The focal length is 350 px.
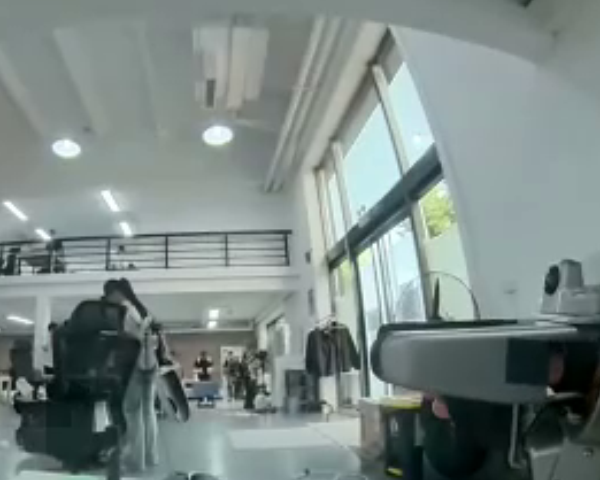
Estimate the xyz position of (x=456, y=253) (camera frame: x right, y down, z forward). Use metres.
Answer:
(1.630, 0.108, 3.737)

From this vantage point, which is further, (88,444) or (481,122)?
(481,122)

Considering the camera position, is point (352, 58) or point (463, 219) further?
point (352, 58)

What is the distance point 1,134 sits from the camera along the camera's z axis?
591.2cm

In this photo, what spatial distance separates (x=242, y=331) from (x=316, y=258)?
9.023 feet

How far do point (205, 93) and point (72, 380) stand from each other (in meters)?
5.238

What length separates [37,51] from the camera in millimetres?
4771

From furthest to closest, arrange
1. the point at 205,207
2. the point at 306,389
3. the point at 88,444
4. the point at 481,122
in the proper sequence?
the point at 205,207
the point at 306,389
the point at 481,122
the point at 88,444

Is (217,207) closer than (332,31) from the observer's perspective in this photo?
No

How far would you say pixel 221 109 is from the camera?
690.7cm

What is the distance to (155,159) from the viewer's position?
7.540m

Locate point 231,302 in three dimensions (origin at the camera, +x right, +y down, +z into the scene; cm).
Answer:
(-157.2, 143.6, 798.3)

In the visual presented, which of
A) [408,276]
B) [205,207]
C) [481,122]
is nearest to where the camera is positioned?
[481,122]

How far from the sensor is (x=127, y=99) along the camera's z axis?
6.367m

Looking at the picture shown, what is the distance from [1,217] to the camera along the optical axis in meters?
6.364

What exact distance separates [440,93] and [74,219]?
7.495 meters

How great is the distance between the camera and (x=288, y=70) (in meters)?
6.123

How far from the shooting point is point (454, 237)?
149.50 inches

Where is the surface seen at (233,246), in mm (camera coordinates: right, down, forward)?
(-1480, 135, 7868)

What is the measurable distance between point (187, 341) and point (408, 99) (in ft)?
21.385

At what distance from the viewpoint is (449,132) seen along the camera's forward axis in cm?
326.8

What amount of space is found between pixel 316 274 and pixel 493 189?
175.43 inches

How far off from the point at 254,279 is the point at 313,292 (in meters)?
1.483
